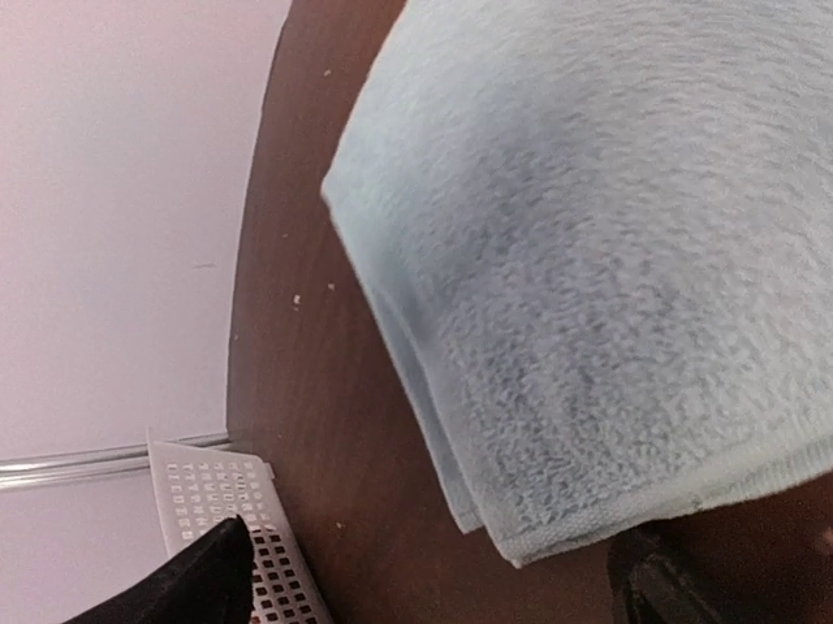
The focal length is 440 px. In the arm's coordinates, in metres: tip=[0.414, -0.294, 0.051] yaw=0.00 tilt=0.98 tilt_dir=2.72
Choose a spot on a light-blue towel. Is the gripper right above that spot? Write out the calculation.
Light-blue towel: pixel (579, 191)
Going straight down, the gripper lands at: (536, 507)
Error right in the picture ≈ 0.013 m
Error up in the picture ≈ 0.084 m
Picture right, in the arm's axes = (cos(yaw), sin(yaw)) = (cos(0.00), sin(0.00)) = (1.000, 0.000)
Picture up, in the arm's axes = (-sin(yaw), cos(yaw)) = (0.000, 1.000)
Move = error right × picture right + error up × picture up = 0.013 × (1.000, 0.000) + 0.084 × (0.000, 1.000) = (0.013, 0.084) m
New position = tip + move = (0.414, -0.294) + (0.013, 0.084) = (0.427, -0.210) m
Length of the move = √(0.013² + 0.084²) = 0.085 m
Lined up (within 0.02 m)? 0.085 ≥ 0.02, so no
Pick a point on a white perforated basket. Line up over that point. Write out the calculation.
White perforated basket: pixel (203, 486)
Going straight down, the gripper lands at: (536, 507)
Error right in the picture ≈ -0.272 m
Error up in the picture ≈ -0.092 m, after correcting for the viewing angle (in raw pixels, the point is above the landing spot)
Picture right, in the arm's axes = (cos(yaw), sin(yaw)) = (cos(0.00), sin(0.00)) = (1.000, 0.000)
Picture up, in the arm's axes = (-sin(yaw), cos(yaw)) = (0.000, 1.000)
Move = error right × picture right + error up × picture up = -0.272 × (1.000, 0.000) + (-0.092) × (0.000, 1.000) = (-0.272, -0.092) m
New position = tip + move = (0.414, -0.294) + (-0.272, -0.092) = (0.142, -0.386) m
Length of the move = √((-0.272)² + (-0.092)²) = 0.287 m
Lined up to begin with (within 0.02 m)? 0.287 ≥ 0.02, so no
